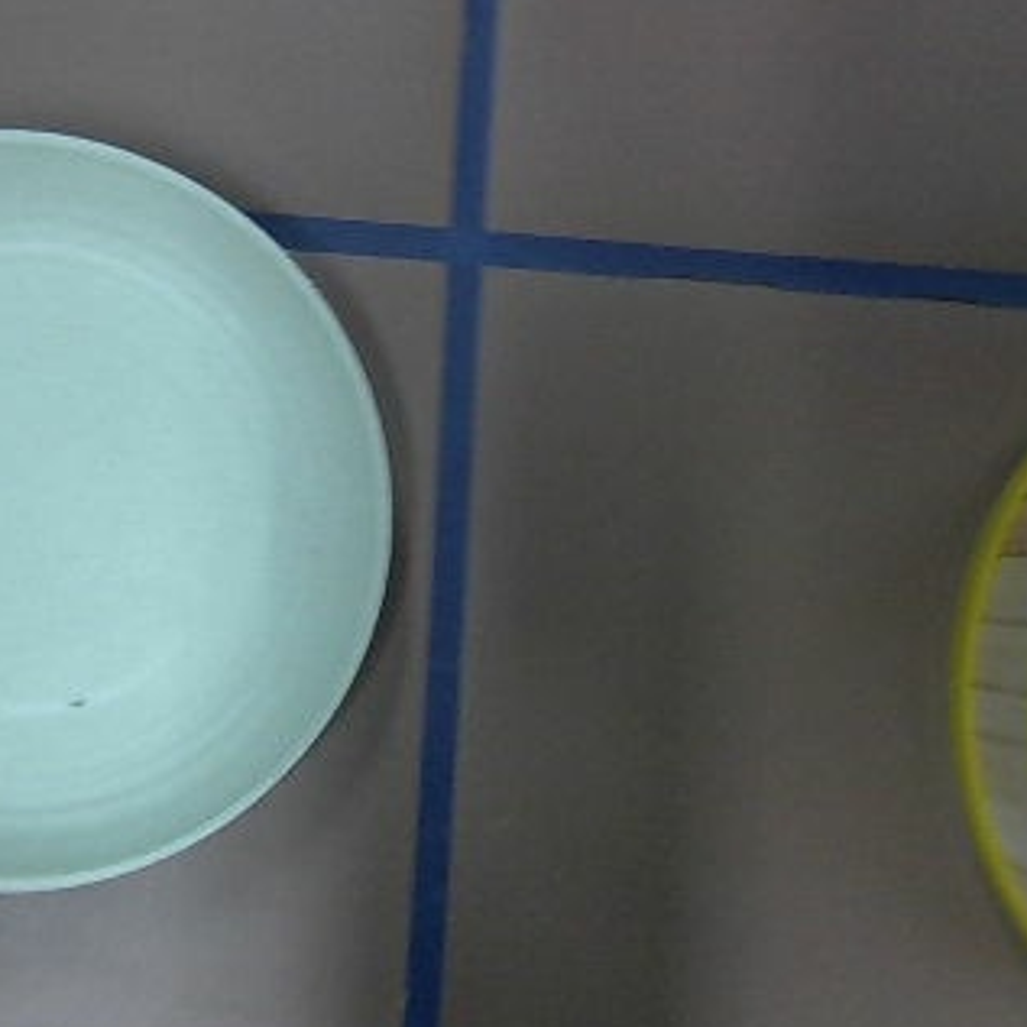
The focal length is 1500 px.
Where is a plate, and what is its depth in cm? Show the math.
Position in the image: (8, 507)
Endpoints: (4, 134), (4, 889)
Size in pixels = 889 − 134 = 755 px
Actual size ≈ 19.9 cm
Depth = focal length × actual size ÷ size in pixels = 1500 × 19.9 ÷ 755 = 39.5 cm
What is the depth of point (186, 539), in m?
0.415
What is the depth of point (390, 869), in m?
0.419
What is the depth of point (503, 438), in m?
0.421
